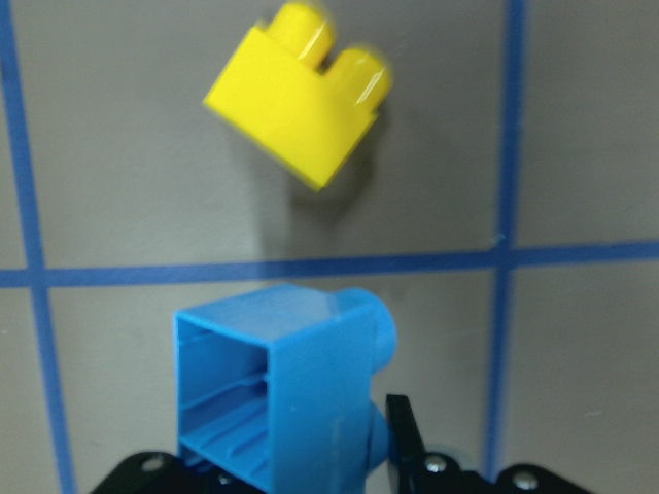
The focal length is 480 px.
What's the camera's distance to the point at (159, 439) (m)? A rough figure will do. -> about 0.26 metres
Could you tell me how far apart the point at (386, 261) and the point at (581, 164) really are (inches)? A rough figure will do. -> about 4 inches
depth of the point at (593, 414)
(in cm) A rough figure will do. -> about 26 centimetres
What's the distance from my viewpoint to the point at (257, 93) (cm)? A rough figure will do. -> about 20 centimetres
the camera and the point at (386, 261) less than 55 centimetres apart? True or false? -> true
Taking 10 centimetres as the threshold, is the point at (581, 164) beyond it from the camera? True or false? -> true
